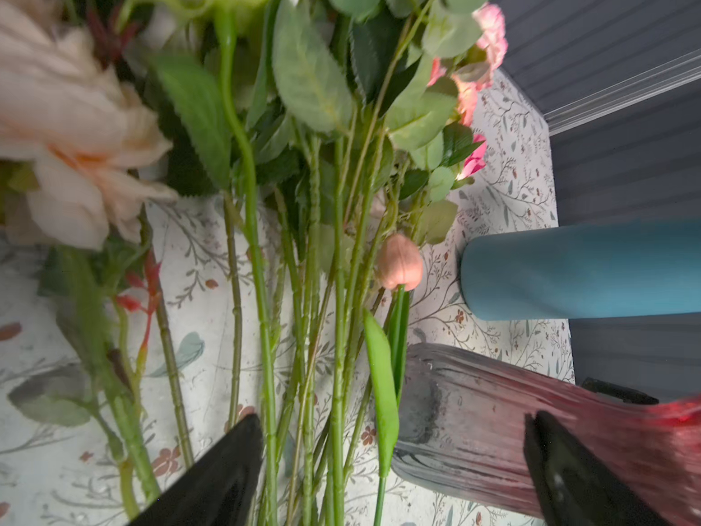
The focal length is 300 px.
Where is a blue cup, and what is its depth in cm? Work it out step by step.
Position in the image: (640, 267)
Opposite edges: (589, 225), (594, 317)
Size in pixels = sqrt((594 - 589)^2 + (317 - 225)^2) = 92 px
True size: about 8.0 cm
Distance = focal length * true size / size in pixels = 300 * 8.0 / 92 = 26.1 cm
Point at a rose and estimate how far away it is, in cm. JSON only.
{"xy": [50, 113], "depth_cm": 8.8}
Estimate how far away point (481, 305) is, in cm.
34.4
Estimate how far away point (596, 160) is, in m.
0.68
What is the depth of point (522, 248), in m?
0.31
